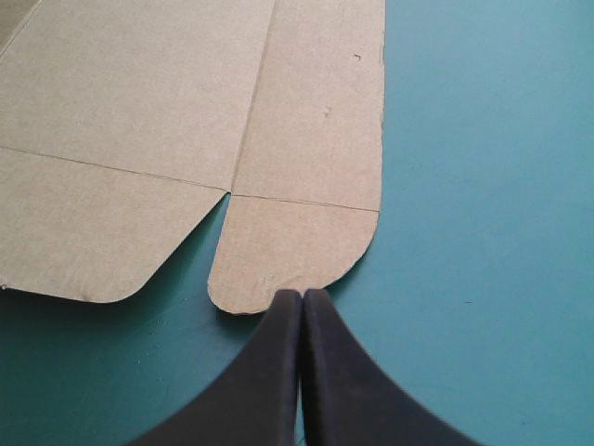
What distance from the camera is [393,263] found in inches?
10.66

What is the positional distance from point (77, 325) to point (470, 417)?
0.207 m

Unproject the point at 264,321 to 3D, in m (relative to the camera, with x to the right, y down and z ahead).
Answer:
(-0.007, 0.026, 0.099)

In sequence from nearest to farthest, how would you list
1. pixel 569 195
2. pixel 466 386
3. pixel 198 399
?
1. pixel 198 399
2. pixel 466 386
3. pixel 569 195

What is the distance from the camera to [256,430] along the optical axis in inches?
2.42

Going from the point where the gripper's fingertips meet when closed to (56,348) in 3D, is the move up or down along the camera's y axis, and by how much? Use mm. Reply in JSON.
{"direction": "down", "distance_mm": 46}

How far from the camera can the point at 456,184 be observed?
0.306 meters

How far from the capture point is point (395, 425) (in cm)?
6.4

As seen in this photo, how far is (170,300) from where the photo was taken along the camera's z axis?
259mm

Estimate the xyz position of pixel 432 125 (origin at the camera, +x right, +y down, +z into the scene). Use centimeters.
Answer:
(9.9, -5.5, 33.6)

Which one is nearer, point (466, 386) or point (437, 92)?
point (466, 386)

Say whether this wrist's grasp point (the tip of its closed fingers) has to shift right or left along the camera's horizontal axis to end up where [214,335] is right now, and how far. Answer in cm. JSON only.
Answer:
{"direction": "left", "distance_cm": 4.5}

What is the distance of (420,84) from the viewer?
363mm

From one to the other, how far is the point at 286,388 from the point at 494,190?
0.877 ft

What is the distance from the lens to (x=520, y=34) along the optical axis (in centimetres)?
40.0

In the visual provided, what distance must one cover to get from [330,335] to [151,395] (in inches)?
6.78

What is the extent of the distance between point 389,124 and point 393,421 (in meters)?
0.290

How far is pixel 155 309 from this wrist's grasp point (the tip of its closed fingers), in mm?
158

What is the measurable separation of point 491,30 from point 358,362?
0.399m

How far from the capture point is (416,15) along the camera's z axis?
0.414 m

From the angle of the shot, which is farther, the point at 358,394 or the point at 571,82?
the point at 571,82

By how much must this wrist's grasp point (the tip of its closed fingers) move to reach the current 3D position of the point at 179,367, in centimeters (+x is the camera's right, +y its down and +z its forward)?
(-6.1, 5.3, 11.6)

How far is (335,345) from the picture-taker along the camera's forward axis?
89 millimetres

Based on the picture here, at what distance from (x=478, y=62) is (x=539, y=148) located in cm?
9.5

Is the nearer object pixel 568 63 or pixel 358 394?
pixel 358 394

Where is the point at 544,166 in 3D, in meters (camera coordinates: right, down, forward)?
(0.170, -0.024, 0.317)

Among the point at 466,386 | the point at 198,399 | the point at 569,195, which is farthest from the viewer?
the point at 569,195
